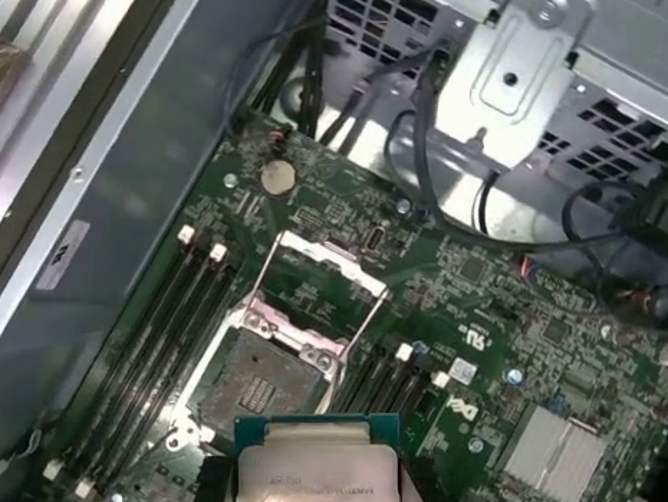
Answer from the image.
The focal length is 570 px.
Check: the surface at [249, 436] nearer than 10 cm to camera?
No.
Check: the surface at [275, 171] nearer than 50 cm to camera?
Yes.
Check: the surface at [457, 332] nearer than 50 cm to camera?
Yes.
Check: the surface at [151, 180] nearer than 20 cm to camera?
No.
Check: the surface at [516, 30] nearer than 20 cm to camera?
No.
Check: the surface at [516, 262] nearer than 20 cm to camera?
No.
